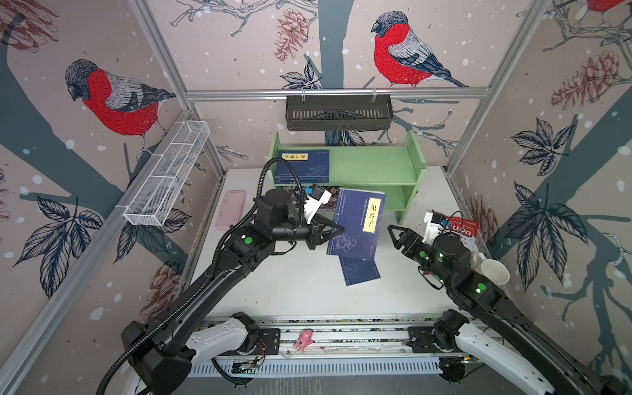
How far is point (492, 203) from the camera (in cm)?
97.3
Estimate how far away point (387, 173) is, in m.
0.837
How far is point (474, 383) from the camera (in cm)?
68.4
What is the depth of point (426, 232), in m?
0.642
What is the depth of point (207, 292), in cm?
43.2
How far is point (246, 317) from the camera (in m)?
0.679
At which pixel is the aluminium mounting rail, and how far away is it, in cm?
(381, 338), 76.2 cm
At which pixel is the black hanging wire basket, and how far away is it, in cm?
(304, 113), 94.9 cm
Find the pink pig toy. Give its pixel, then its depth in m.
(305, 339), 0.733 m
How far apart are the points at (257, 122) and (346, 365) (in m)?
0.963
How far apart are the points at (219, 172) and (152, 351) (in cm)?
97.6
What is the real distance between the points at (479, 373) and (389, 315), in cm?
27.8
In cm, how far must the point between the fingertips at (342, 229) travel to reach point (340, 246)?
4.7
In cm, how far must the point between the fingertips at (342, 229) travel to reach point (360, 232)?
4.9
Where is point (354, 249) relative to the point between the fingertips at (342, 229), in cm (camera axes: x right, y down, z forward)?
3.3, 5.4, 1.0
